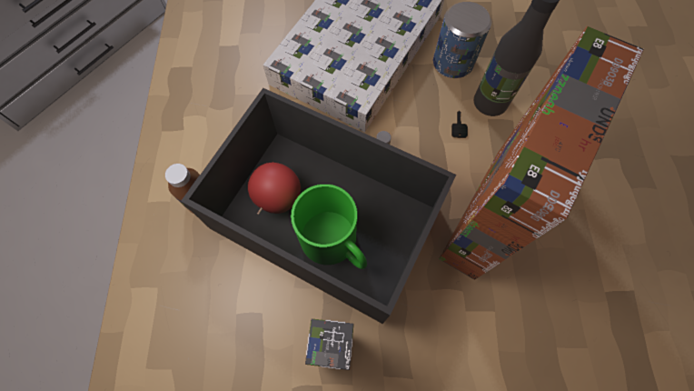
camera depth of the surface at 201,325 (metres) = 0.596
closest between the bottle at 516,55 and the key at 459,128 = bottle
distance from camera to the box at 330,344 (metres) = 0.405
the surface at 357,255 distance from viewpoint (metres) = 0.539
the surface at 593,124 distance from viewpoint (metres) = 0.388
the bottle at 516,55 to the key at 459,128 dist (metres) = 0.155
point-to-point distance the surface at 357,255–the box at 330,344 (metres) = 0.152
